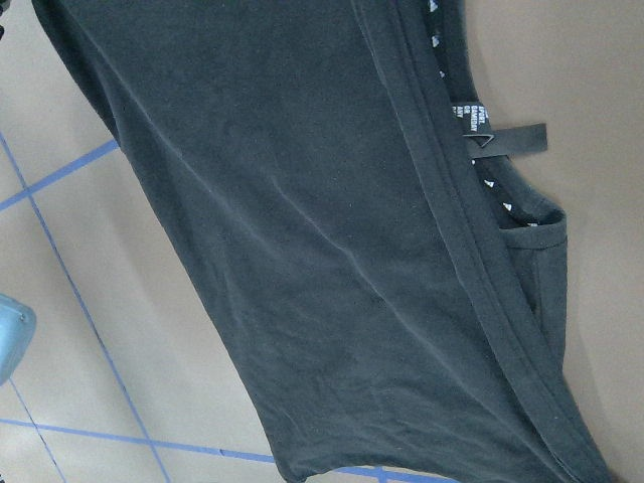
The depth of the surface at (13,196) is 634mm.
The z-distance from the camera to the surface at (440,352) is 361mm.
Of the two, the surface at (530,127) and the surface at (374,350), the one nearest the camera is the surface at (530,127).
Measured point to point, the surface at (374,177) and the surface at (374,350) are 150mm apart.
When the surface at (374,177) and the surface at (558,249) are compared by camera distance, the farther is the surface at (374,177).
